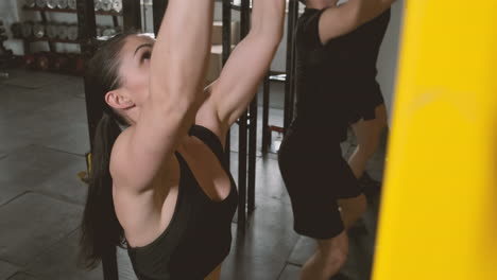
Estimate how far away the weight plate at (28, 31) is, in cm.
700.0
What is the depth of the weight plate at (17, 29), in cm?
700.4
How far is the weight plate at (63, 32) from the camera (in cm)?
691.4
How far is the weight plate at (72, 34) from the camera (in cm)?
688.3
